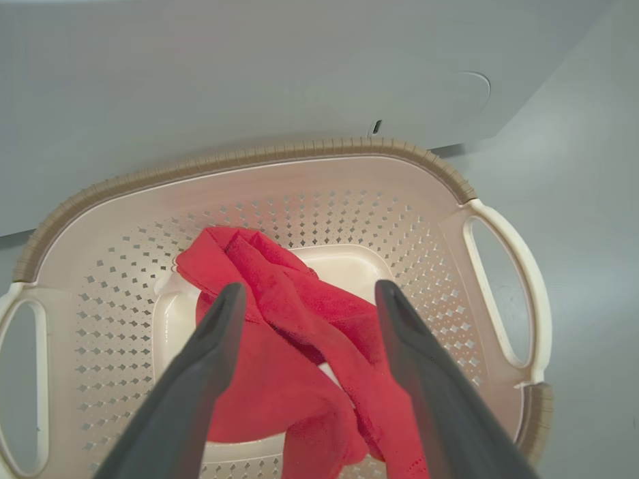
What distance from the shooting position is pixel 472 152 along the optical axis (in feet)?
1.298

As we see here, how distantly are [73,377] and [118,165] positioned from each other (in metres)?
0.150

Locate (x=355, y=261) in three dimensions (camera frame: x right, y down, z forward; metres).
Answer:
(0.034, 0.022, 0.320)

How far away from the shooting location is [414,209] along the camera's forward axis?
242 mm

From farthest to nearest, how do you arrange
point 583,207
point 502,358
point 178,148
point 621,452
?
point 583,207
point 621,452
point 178,148
point 502,358

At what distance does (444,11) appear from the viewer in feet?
0.632

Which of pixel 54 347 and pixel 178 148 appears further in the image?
pixel 178 148

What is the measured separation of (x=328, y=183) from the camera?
239 mm

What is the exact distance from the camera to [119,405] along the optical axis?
0.775 feet

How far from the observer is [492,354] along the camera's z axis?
0.199 meters

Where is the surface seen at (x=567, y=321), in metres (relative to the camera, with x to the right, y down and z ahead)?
(0.248, 0.083, 0.340)

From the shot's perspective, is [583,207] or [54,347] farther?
[583,207]

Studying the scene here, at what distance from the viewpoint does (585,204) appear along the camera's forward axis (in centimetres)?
38.9

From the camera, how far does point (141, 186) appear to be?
202 mm

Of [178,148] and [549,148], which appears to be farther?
[549,148]

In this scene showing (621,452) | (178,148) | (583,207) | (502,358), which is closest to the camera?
(502,358)

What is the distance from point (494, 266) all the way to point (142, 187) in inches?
12.98

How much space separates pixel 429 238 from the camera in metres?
0.244

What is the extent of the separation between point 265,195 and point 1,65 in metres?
0.158

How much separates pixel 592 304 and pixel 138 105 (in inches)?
17.53

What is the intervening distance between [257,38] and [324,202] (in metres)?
0.122

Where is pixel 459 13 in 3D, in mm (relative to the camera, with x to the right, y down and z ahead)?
(83, -135, 197)
